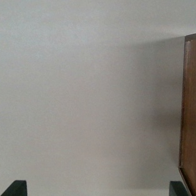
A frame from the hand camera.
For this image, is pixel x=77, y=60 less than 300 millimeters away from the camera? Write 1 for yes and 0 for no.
0

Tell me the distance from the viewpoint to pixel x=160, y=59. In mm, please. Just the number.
584

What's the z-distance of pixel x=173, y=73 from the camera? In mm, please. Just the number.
587

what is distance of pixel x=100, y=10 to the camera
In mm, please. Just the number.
579

